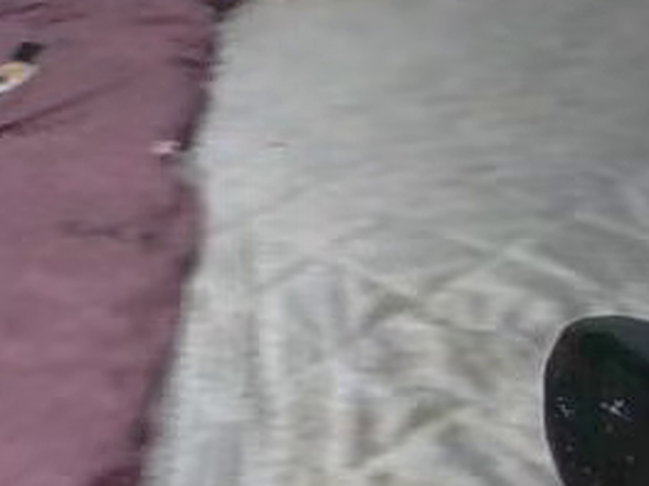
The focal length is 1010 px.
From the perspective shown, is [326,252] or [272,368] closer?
[272,368]

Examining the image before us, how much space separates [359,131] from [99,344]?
44.4 cm

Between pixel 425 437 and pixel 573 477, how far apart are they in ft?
1.77

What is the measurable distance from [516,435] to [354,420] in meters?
0.10

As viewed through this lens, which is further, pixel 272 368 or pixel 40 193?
pixel 40 193

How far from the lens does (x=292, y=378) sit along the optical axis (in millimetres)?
681

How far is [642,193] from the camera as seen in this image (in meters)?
0.91

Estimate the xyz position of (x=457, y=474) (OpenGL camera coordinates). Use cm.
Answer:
(7.7, -13.6, -60.2)

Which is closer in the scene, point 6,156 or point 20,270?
point 20,270

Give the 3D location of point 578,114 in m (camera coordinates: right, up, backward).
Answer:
(0.252, 0.129, -1.063)

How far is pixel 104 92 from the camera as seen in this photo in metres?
1.05

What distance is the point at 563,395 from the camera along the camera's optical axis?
102 millimetres

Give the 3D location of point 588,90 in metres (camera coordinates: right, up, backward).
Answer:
(0.276, 0.162, -1.125)

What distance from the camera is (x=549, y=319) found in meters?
0.74

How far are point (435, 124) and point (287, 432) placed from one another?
1.619 feet

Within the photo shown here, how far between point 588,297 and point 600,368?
693mm

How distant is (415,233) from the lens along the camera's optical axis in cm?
85.1

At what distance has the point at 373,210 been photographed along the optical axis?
0.89 meters

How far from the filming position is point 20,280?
74.5 centimetres

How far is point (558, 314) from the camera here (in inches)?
29.45

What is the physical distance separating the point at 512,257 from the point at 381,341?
0.16 m
